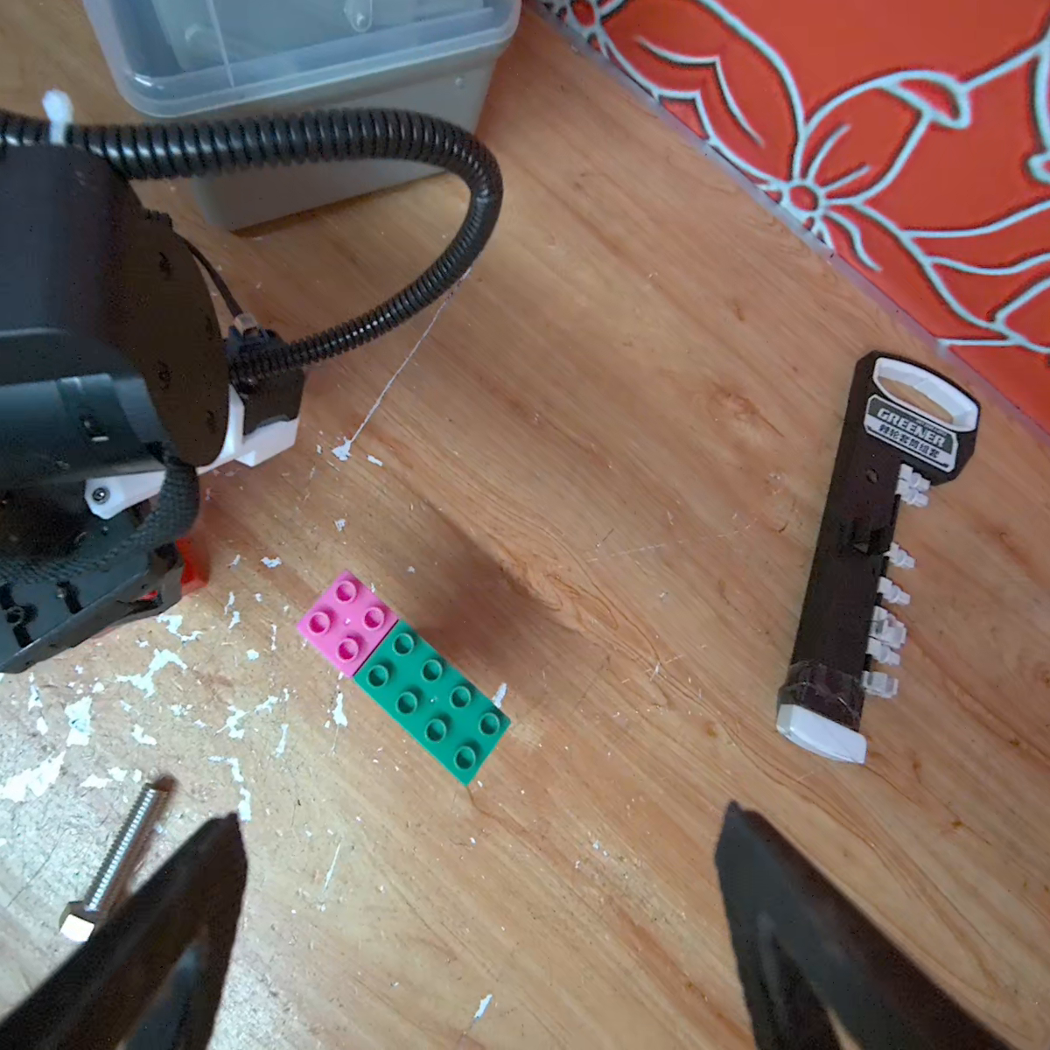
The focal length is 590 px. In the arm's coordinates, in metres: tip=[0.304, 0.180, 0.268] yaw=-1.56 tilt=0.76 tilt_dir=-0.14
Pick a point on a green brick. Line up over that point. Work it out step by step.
Green brick: pixel (433, 700)
Going straight down, the gripper lands at: (430, 755)
Offset right in the picture ≈ 0.000 m
Offset up in the picture ≈ 0.020 m
Picture right, in the arm's axes = (cos(yaw), sin(yaw)) = (cos(-1.56), sin(-1.56)) = (0.011, -1.000)
Picture up, in the arm's axes = (-sin(yaw), cos(yaw)) = (1.000, 0.011)
Move = offset right * picture right + offset up * picture up = 0.000 * (0.011, -1.000) + 0.020 * (1.000, 0.011) = (0.020, 0.000) m
New position = tip + move = (0.304, 0.180) + (0.020, 0.000) = (0.324, 0.180) m
Distance to move = sqrt(0.020^2 + 0.000^2) = 0.02000 m
Lined up before the move (within 0.02 m)? 0.02000 >= 0.02, so no
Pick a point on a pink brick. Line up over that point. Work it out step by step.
Pink brick: pixel (346, 623)
Going straight down, the gripper lands at: (430, 755)
Offset right in the picture ≈ -0.037 m
Offset up in the picture ≈ 0.049 m
Picture right, in the arm's axes = (cos(yaw), sin(yaw)) = (cos(-1.56), sin(-1.56)) = (0.011, -1.000)
Picture up, in the arm's axes = (-sin(yaw), cos(yaw)) = (1.000, 0.011)
Move = offset right * picture right + offset up * picture up = -0.037 * (0.011, -1.000) + 0.049 * (1.000, 0.011) = (0.049, 0.038) m
New position = tip + move = (0.304, 0.180) + (0.049, 0.038) = (0.353, 0.218) m
Distance to move = sqrt(0.049^2 + 0.038^2) = 0.062 m
Lined up before the move (within 0.02 m)? 0.062 >= 0.02, so no
